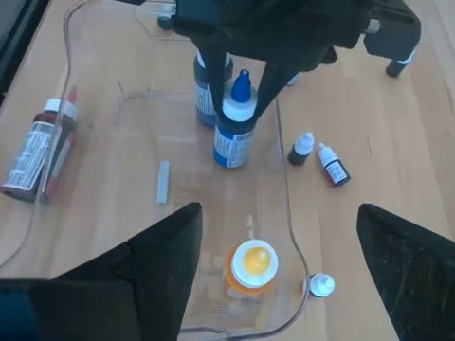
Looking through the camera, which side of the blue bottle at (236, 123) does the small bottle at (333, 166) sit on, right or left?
right

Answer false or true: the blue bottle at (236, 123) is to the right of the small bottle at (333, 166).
false

